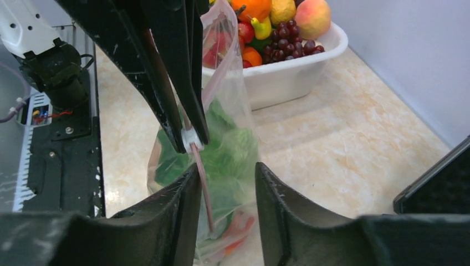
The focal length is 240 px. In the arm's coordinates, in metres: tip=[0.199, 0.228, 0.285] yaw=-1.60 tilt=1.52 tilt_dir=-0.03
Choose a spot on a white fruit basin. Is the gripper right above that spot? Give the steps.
White fruit basin: pixel (281, 81)
Going straight down, the gripper lands at: (213, 255)
Gap right in the image ≈ 0.113 m
Gap up in the image ≈ 0.292 m
Image right, in the arm's axes = (cos(yaw), sin(yaw)) = (cos(-1.60), sin(-1.60)) = (-0.029, -1.000)
Image up, in the arm's axes = (-sin(yaw), cos(yaw)) = (1.000, -0.029)
Move = gap right × image right + gap up × image up = 0.113 × (-0.029, -1.000) + 0.292 × (1.000, -0.029) = (0.289, -0.121) m
New position = tip + move = (0.199, 0.228) + (0.289, -0.121) = (0.488, 0.107) m
Distance to move = √(0.289² + (-0.121)²) = 0.313 m
Lined up (within 0.02 m)? 0.313 ≥ 0.02, so no
